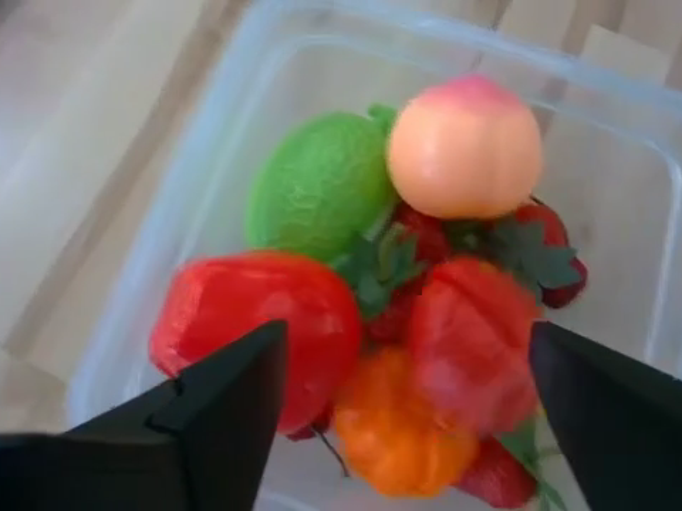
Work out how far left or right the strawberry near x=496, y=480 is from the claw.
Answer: 3.5 cm to the right
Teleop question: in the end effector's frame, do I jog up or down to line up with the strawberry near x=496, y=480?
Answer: down
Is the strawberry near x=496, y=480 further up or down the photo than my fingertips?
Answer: down
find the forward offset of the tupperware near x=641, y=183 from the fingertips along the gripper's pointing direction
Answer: about 12.1 cm
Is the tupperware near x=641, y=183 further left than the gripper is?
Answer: no
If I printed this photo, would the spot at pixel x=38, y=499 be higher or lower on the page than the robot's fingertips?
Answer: lower
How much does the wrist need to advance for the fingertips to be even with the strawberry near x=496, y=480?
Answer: about 2.9 cm
